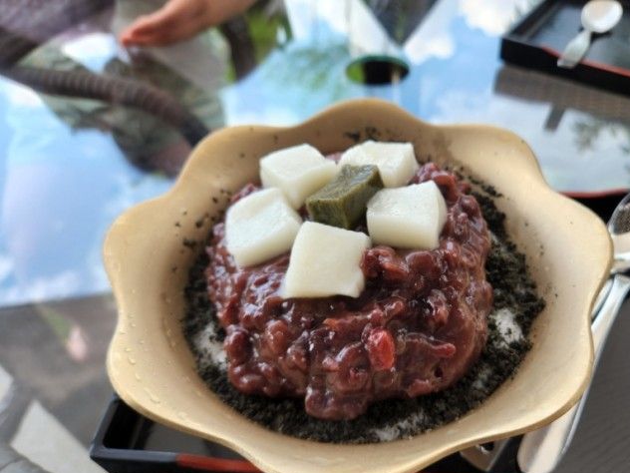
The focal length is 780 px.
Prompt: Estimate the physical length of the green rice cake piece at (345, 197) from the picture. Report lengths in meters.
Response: 0.029 m

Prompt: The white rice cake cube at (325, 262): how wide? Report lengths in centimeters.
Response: 3.0 cm

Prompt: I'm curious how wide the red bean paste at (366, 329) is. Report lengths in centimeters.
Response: 9.4 cm

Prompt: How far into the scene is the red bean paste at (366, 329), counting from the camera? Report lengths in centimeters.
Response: 26.2 cm

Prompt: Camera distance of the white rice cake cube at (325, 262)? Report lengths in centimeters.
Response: 26.8 cm

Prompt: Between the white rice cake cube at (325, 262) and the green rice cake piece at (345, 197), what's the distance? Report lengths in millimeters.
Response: 27 mm

